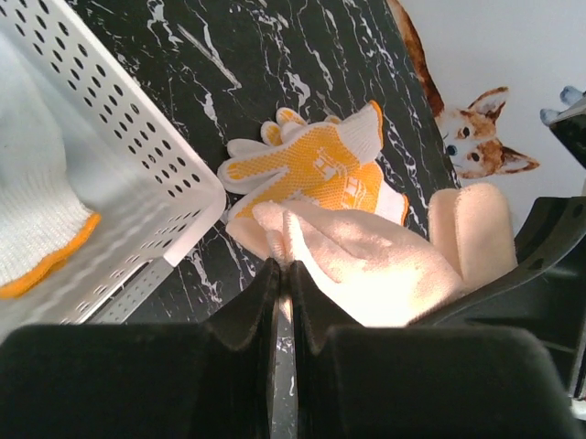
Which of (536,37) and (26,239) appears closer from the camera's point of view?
(26,239)

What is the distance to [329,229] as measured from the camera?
19.4 centimetres

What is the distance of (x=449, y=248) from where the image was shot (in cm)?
21.1

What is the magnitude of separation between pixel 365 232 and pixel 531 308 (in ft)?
0.310

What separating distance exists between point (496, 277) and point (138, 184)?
0.264 metres

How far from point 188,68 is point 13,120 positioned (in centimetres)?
15.8

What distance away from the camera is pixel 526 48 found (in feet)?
1.706

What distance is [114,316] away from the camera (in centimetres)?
19.9

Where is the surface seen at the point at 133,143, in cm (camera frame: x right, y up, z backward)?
(-11.4, 6.0, -26.8)

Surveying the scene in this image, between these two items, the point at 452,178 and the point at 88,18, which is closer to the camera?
the point at 88,18

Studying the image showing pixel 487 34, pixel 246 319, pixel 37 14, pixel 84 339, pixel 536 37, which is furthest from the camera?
pixel 487 34

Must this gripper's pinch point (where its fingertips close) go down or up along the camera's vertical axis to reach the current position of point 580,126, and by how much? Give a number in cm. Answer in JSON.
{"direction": "up", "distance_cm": 7.1}

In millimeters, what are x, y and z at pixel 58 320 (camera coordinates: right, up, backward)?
(-160, -69, -249)

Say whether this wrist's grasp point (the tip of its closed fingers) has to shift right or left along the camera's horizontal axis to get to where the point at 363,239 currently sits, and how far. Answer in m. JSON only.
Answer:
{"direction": "right", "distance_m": 0.044}

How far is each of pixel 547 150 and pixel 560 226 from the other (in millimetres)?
475

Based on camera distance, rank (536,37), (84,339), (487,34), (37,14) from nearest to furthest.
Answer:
1. (84,339)
2. (37,14)
3. (536,37)
4. (487,34)

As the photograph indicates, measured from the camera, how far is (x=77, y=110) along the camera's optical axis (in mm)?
271

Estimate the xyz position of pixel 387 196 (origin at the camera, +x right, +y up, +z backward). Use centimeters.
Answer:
(13.4, 3.5, -47.2)

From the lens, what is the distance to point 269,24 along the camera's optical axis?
0.407 metres

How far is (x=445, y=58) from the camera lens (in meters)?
0.603

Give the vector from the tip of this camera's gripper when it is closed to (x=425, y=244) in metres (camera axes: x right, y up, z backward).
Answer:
(0.082, 0.006, -0.059)

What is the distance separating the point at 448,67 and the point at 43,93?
0.595m

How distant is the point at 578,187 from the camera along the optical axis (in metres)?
0.550

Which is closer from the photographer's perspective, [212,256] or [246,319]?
[246,319]

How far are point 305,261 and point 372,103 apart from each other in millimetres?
305

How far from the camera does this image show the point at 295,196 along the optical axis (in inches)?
14.48

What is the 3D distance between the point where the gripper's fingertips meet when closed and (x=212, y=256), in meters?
0.191
